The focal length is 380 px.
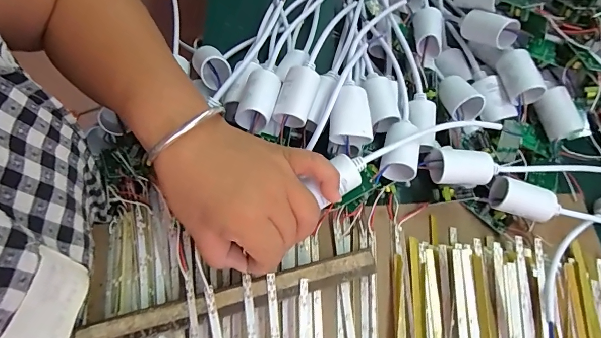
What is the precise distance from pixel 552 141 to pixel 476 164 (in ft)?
0.308

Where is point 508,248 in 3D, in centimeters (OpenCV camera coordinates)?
(17.5, 6.7, 31.8)

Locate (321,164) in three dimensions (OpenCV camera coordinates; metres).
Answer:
(0.014, -0.003, 0.258)

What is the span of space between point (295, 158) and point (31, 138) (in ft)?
0.510

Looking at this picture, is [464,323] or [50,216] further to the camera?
[464,323]

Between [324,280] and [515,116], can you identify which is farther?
[515,116]

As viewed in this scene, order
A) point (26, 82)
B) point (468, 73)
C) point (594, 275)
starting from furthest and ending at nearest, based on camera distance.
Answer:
point (468, 73), point (594, 275), point (26, 82)

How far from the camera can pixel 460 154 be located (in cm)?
30.6

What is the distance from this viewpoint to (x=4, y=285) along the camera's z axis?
17.8cm

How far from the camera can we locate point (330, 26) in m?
0.379

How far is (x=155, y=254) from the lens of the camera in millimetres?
296

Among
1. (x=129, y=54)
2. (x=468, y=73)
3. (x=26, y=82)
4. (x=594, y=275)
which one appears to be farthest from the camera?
(x=468, y=73)

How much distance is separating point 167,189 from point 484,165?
242 mm

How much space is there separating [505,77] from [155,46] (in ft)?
0.947

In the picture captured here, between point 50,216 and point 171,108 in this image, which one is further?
point 171,108

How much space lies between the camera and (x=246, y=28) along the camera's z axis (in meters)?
0.392

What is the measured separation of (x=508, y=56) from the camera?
327 millimetres

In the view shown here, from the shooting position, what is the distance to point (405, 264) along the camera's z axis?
1.020 ft

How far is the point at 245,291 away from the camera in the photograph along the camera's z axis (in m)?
0.273

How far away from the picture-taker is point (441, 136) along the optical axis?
0.334 metres

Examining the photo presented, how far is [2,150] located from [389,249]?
0.887 feet

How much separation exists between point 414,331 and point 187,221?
0.189 metres

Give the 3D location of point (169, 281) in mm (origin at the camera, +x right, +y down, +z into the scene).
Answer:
(-100, 86, 289)
